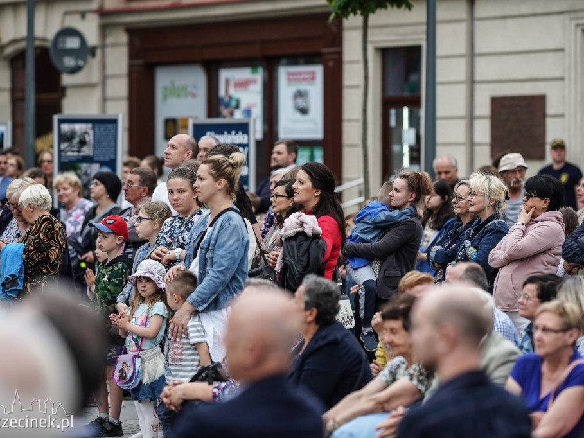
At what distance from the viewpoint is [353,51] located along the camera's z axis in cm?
3297

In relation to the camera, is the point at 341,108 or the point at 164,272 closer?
the point at 164,272

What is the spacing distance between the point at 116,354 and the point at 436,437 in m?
8.77

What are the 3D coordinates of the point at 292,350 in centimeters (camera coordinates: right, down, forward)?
(0, 83, 1152)

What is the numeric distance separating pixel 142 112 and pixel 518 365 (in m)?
29.4

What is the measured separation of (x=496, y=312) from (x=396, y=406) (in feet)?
5.88

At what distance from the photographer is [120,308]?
14.0 m

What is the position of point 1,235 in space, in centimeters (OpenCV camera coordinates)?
(-284, 16, 1790)

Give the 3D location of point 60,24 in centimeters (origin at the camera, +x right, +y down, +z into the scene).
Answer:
(-504, -423, 3979)

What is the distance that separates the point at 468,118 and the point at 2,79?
14.7 m

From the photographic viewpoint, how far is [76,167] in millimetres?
25272

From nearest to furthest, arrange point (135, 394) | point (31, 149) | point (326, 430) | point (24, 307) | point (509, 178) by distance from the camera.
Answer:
point (24, 307) < point (326, 430) < point (135, 394) < point (509, 178) < point (31, 149)

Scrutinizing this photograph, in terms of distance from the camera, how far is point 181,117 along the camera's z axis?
3788 centimetres

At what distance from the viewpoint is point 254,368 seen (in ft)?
21.3

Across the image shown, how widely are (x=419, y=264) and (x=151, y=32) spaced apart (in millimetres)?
20181

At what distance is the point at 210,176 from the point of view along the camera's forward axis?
41.2 feet

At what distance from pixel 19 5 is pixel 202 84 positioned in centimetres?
593

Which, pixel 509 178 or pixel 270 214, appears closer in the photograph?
pixel 270 214

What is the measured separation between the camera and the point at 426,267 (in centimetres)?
1864

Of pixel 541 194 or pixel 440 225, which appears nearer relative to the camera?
pixel 541 194

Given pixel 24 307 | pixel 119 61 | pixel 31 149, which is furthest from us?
pixel 119 61

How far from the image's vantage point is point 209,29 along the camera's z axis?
36.6m

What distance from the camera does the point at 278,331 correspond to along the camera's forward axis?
6520 mm
